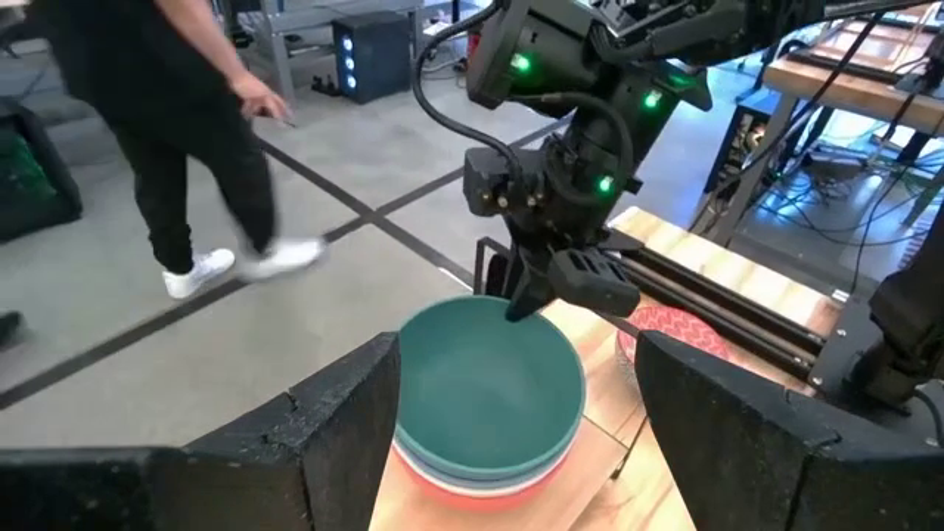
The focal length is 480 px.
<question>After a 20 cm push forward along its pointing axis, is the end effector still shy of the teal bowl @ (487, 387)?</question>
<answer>Yes.</answer>
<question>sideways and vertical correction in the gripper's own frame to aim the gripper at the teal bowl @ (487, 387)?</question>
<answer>Left 0.2 cm, down 17.3 cm.</answer>
